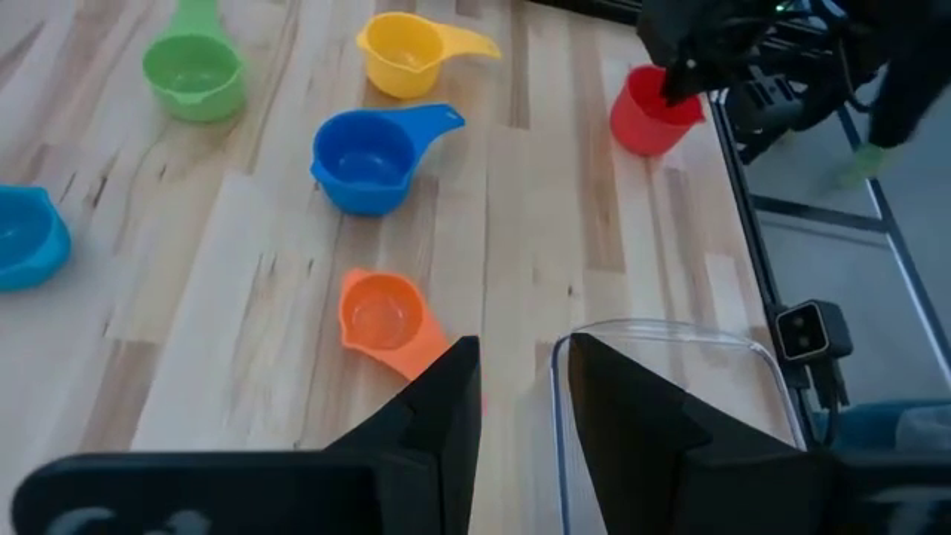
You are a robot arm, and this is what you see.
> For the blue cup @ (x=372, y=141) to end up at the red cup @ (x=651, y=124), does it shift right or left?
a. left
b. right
b
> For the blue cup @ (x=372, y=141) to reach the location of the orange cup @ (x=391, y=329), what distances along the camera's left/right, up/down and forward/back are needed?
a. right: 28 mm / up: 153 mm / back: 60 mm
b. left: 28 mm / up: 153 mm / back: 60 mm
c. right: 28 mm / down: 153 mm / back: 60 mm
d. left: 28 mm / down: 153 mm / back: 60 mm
c
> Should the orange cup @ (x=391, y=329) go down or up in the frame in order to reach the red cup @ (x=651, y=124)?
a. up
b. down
a
